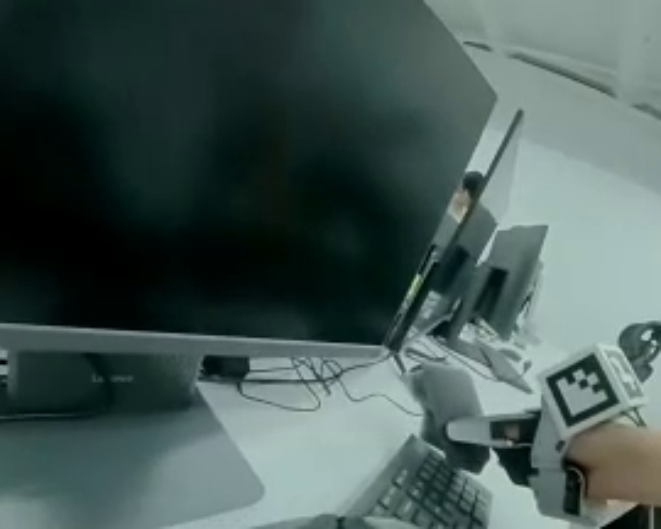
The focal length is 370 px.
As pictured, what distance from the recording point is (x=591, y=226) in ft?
10.269

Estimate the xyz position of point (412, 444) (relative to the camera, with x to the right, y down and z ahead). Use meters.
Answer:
(0.104, 0.222, 0.417)

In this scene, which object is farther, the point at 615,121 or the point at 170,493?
the point at 615,121

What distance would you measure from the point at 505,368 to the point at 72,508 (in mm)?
1215

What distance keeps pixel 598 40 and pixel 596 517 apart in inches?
165.30

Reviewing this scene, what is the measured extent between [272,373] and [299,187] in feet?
1.072

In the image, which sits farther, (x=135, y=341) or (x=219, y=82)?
(x=135, y=341)

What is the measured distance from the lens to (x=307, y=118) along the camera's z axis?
25.1cm

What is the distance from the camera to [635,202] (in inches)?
116.97

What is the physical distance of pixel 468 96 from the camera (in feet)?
1.137

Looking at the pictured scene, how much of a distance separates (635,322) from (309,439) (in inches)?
143.47

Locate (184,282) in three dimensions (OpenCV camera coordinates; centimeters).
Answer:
(-9.7, 1.0, 23.9)

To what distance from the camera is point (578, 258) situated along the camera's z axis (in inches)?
122.85

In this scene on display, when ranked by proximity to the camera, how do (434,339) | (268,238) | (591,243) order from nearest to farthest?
1. (268,238)
2. (434,339)
3. (591,243)

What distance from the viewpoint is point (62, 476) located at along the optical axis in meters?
0.205

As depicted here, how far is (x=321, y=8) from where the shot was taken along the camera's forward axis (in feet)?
0.736

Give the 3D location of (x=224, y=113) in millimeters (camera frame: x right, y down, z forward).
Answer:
(-63, -91, 216)

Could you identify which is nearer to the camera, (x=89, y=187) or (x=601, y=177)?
(x=89, y=187)

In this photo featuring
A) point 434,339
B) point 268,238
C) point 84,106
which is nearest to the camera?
point 84,106

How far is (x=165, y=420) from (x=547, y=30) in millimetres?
4460

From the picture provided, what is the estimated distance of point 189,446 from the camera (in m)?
0.292

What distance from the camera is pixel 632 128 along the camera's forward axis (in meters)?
3.103

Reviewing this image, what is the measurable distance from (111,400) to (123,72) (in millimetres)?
263
